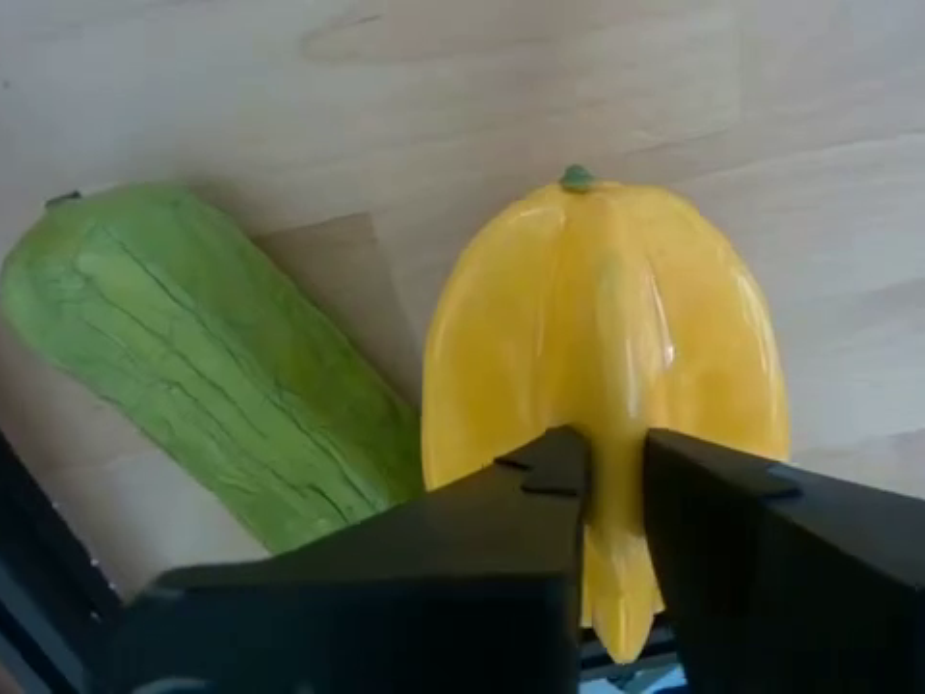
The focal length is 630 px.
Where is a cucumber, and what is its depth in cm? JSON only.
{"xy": [149, 299], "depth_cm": 11.8}
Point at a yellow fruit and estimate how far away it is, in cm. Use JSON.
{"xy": [604, 328], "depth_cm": 9.9}
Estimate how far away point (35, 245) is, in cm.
11.0
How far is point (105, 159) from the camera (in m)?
0.131
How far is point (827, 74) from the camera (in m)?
0.135
